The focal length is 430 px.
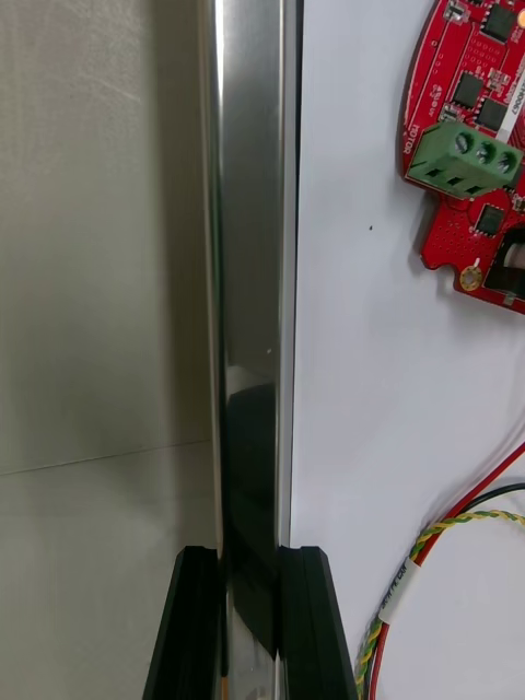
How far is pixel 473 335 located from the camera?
12.1cm

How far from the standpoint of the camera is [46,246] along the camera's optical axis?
85 millimetres

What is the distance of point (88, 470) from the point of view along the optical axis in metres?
0.101

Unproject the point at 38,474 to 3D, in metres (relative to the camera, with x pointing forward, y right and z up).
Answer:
(0.098, -0.049, -0.028)

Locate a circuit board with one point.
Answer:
(465, 143)

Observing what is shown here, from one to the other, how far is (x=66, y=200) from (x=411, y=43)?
3.18 inches

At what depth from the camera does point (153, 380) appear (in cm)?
9.9

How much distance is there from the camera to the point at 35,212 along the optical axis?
82 millimetres

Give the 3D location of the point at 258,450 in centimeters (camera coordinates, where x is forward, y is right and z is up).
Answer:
(7.9, 0.1, -1.8)

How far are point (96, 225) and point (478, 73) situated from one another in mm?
89

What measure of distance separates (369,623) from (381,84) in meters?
0.161

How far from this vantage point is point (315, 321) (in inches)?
4.18

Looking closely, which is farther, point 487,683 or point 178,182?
point 487,683

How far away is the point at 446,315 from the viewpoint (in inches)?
4.59

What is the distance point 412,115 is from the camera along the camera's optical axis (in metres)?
0.094

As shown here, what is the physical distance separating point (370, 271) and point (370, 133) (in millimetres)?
31

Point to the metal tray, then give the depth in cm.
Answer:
(249, 275), 7.1 cm

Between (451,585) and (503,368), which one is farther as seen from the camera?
(451,585)

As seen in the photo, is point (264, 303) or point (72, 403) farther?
point (72, 403)
